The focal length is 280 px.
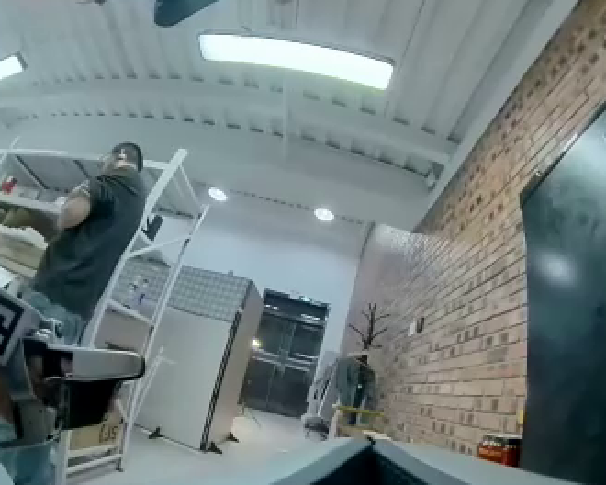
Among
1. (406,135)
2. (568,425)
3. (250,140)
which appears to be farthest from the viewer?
(250,140)

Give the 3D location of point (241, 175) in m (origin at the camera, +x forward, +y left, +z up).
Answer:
(2.838, 0.608, 0.659)

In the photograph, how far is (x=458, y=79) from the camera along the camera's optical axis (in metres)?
1.67

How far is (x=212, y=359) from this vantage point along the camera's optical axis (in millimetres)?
2600

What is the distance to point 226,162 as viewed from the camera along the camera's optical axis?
2746mm

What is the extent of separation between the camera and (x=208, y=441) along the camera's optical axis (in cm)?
228.8

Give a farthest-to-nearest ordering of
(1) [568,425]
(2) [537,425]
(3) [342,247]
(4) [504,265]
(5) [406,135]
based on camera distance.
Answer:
(3) [342,247] > (5) [406,135] > (4) [504,265] > (2) [537,425] > (1) [568,425]

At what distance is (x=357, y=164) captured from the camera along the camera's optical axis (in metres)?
2.51

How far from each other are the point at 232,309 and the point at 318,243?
87.17 inches

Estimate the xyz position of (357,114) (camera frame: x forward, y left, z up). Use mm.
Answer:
(2195, -394, 1041)

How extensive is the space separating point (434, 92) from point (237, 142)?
178.0 cm

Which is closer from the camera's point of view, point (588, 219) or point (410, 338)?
point (588, 219)

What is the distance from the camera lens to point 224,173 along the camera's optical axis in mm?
2908

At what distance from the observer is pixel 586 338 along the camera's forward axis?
145 millimetres

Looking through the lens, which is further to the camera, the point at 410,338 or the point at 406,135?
the point at 406,135

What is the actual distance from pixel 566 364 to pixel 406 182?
2.45 meters

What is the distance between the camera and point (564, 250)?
207mm

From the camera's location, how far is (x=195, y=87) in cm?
244.3

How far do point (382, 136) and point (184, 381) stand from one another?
2.83m

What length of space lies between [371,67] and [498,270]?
130.6 cm

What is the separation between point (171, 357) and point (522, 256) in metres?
3.03

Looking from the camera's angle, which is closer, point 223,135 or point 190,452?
point 190,452

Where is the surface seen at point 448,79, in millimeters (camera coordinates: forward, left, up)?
(1704, -939, 1198)
